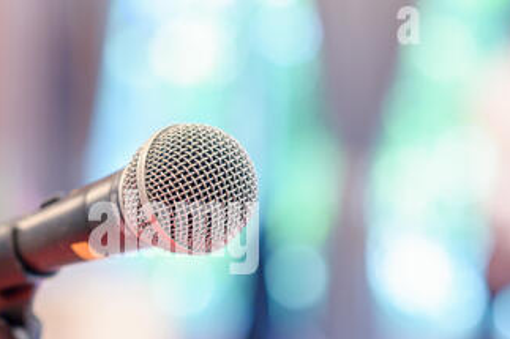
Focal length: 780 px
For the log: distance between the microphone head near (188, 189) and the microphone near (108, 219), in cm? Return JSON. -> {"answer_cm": 3}
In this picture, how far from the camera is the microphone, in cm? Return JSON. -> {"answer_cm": 28}
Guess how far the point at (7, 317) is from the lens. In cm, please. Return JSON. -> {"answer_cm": 37}
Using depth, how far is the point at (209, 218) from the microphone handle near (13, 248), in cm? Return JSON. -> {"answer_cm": 11}
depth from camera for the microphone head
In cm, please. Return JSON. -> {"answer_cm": 27}
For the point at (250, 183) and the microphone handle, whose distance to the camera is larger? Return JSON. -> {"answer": "microphone handle"}
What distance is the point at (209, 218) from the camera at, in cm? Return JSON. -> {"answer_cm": 27}
